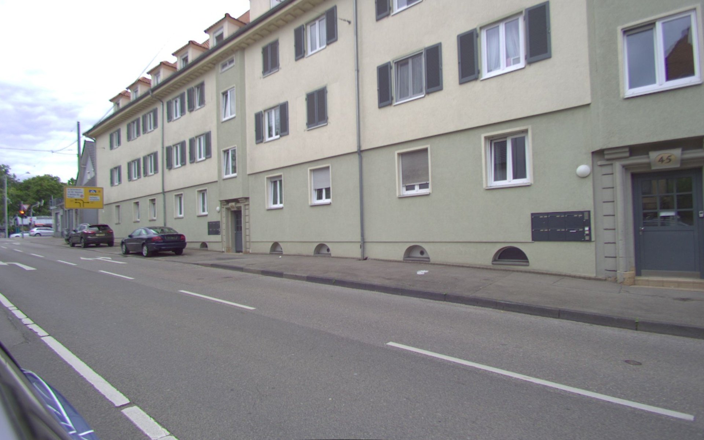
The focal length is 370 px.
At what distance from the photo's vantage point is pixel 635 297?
22.1 feet

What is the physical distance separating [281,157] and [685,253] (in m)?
13.2

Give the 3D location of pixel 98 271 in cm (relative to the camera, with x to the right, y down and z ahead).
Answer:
(-917, 190, 1350)

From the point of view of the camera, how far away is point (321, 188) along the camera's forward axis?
1440 cm

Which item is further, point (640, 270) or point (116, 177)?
point (116, 177)

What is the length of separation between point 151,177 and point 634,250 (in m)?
26.0

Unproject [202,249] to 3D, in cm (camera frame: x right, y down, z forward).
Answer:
(-814, 170, 2063)

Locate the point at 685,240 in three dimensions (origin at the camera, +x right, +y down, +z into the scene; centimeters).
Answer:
(714, 44, 771)

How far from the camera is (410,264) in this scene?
38.0 ft

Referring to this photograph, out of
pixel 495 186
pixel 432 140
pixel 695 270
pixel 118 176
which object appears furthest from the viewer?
pixel 118 176

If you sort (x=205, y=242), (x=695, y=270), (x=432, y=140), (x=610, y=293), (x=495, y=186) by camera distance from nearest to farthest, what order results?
(x=610, y=293) < (x=695, y=270) < (x=495, y=186) < (x=432, y=140) < (x=205, y=242)

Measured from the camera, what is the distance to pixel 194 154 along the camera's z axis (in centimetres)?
2073

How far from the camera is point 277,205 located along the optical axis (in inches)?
664

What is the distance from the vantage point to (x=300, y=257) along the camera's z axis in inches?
593

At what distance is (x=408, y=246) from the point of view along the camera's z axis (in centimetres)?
1168

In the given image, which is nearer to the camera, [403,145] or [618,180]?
[618,180]

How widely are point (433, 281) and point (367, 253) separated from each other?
4199mm

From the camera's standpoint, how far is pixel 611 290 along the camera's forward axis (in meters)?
7.48

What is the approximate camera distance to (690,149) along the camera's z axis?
7.46 meters

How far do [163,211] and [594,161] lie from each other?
22.8m

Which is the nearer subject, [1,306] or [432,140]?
[1,306]

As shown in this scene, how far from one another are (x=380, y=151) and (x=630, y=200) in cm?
691

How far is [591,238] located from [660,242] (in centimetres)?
128
